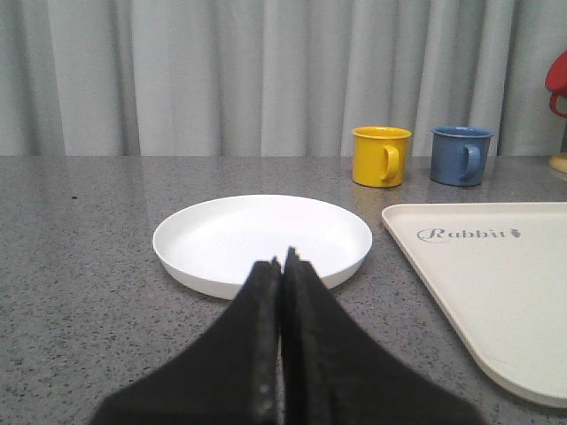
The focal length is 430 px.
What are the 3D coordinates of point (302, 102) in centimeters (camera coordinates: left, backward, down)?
(-3.0, -71.2, -14.9)

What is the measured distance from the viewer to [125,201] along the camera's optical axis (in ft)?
1.690

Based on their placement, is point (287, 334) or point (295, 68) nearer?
point (287, 334)

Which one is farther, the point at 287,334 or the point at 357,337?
the point at 287,334

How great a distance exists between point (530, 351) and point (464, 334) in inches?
1.50

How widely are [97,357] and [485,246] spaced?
320mm

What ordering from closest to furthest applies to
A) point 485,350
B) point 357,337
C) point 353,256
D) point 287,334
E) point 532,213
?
point 357,337
point 287,334
point 485,350
point 353,256
point 532,213

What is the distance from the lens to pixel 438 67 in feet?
2.299

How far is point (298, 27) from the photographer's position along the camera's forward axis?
0.675 meters

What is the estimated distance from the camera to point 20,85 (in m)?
0.694

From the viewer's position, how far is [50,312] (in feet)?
0.970

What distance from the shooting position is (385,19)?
67.9 centimetres

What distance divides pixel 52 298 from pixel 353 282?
21.9cm

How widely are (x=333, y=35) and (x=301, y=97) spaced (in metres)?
0.107

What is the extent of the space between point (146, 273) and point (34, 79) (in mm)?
515

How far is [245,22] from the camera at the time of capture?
67.8 cm

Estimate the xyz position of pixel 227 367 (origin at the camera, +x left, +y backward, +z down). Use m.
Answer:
(0.009, -0.068, 0.027)

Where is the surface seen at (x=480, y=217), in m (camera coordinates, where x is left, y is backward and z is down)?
(-0.205, -0.457, 0.026)

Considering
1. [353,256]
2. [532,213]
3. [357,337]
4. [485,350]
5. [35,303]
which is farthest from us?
[532,213]

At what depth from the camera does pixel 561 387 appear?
0.228 meters

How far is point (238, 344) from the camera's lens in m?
0.076

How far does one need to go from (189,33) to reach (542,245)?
55.1 centimetres
